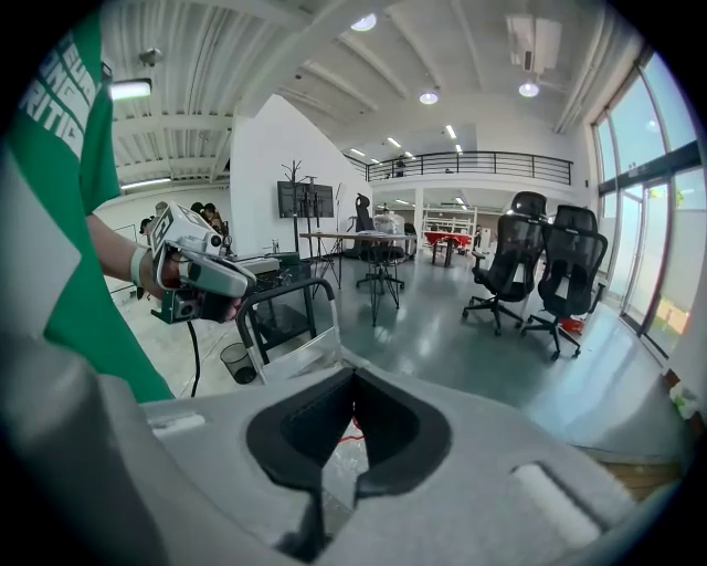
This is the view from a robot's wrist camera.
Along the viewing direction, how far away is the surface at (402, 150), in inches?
It's roughly 222.2 inches from the lens.
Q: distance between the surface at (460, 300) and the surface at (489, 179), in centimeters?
~459.0 centimeters
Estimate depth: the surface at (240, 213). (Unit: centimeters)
Somewhere near 218.1 centimeters.
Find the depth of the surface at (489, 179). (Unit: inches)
Somewhere near 142.3 inches.
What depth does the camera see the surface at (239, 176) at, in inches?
Depth: 78.6 inches.
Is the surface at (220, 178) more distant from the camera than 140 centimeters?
Yes.
